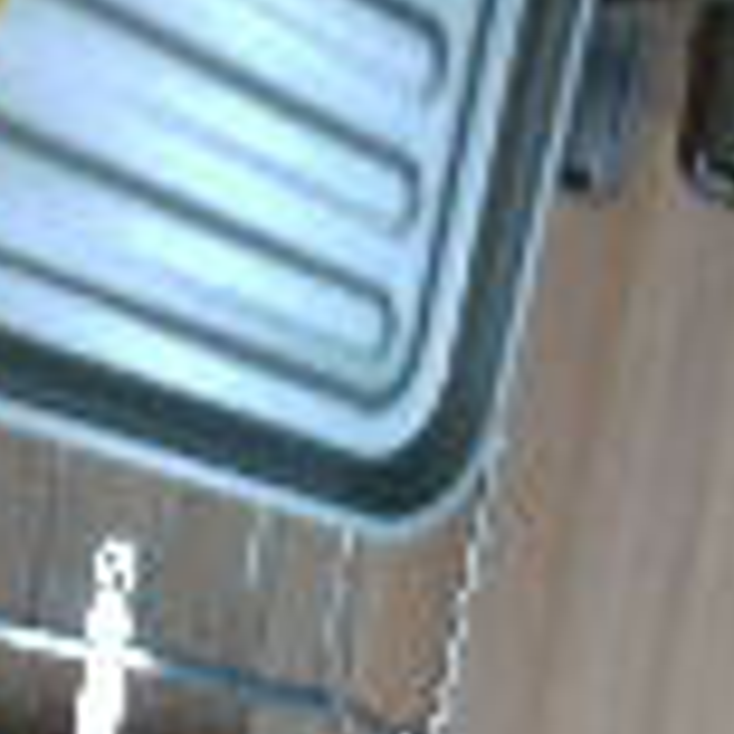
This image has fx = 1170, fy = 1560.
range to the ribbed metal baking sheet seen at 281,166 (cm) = 24.1
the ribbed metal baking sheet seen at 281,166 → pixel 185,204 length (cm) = 2.1
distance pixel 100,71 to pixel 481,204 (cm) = 8.7
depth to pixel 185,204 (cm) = 23.3
